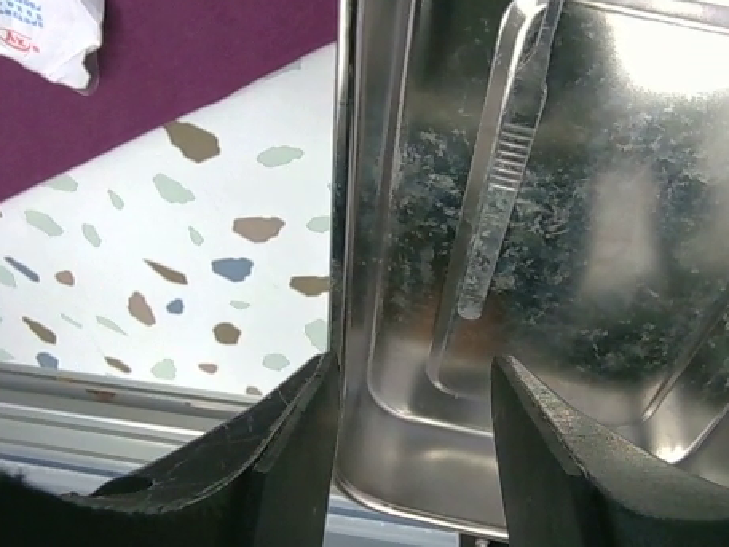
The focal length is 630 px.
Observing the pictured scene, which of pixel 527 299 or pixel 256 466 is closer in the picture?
pixel 256 466

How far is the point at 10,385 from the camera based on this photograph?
36.3 centimetres

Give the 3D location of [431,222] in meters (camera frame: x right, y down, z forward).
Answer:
(0.023, -0.017, 0.209)

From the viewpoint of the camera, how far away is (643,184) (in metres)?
0.18

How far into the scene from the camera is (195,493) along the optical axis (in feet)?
0.23

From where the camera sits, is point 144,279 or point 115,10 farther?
point 144,279

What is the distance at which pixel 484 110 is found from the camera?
177 millimetres

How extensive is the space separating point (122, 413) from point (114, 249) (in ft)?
0.43

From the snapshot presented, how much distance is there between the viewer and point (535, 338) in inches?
9.15

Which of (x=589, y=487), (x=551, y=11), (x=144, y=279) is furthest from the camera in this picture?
(x=144, y=279)

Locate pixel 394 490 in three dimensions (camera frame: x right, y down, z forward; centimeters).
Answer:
(1.3, 9.3, 26.7)

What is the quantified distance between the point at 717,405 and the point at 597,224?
0.344 ft

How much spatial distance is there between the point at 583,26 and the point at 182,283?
183 mm

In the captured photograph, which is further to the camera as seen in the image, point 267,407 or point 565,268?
point 565,268

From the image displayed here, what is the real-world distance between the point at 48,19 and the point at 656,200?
183 mm

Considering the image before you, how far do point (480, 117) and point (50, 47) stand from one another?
5.00 inches

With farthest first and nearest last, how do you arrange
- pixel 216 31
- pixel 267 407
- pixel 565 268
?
pixel 565 268 > pixel 216 31 > pixel 267 407

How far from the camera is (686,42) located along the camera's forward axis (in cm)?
15.0

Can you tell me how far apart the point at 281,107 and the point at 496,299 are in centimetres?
9.8

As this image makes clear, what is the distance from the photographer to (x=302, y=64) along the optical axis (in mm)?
184

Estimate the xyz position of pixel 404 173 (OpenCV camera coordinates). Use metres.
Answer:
(0.013, -0.032, 0.199)

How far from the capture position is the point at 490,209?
0.20m

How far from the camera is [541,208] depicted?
0.632 ft
